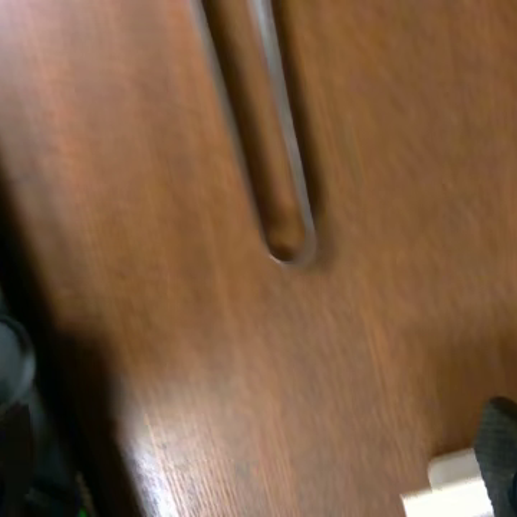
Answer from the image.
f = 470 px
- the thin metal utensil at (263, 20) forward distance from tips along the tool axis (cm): 14.2
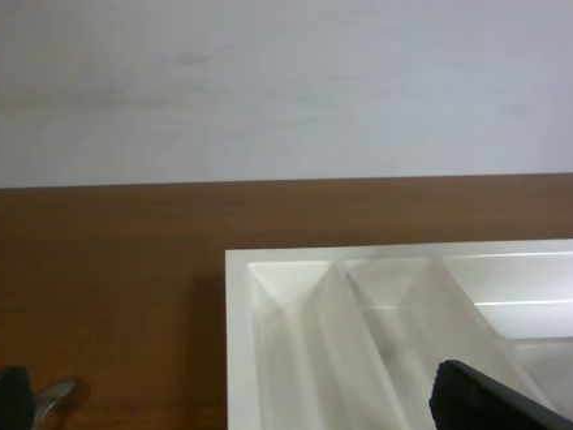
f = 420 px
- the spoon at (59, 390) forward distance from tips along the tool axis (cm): 14.7
